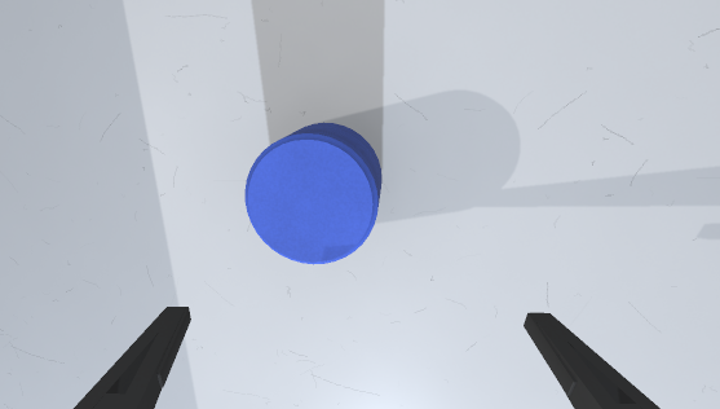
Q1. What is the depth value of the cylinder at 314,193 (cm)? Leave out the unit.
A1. 10.8

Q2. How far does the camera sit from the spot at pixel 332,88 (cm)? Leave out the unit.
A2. 13.0

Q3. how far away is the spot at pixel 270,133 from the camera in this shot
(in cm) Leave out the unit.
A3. 13.5

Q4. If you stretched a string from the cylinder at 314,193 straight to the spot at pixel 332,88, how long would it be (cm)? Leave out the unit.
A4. 4.0

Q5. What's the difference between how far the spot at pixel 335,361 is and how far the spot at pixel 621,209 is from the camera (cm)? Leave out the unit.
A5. 2.6

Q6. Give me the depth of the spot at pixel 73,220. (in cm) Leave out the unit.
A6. 15.1

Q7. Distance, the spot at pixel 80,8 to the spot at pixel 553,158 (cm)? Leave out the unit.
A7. 16.2

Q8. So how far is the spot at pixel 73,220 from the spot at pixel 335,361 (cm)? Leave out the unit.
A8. 12.2

